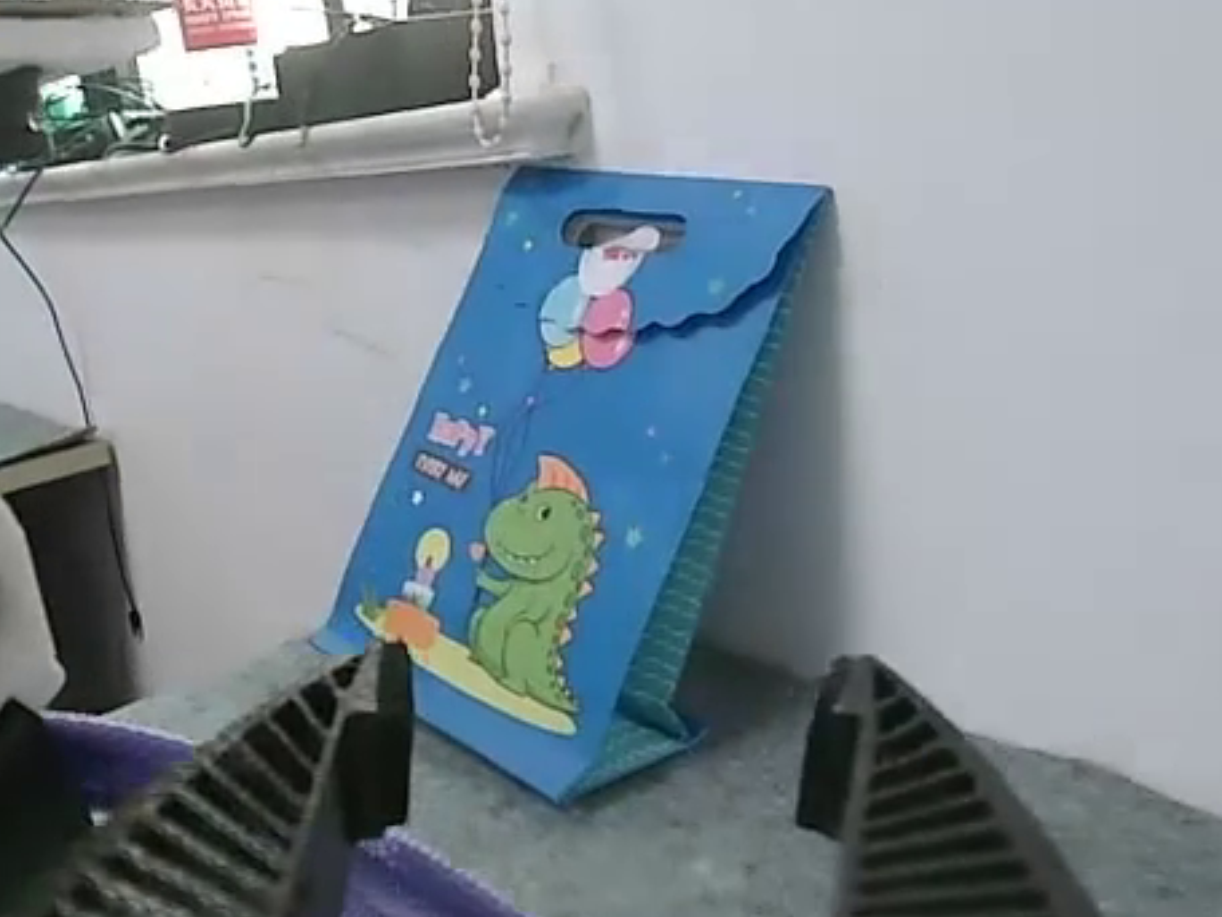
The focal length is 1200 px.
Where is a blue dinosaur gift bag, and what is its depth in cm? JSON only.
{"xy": [550, 513], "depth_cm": 52.5}
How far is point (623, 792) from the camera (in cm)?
47.8
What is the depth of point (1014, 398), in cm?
44.9
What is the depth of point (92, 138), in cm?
114.2
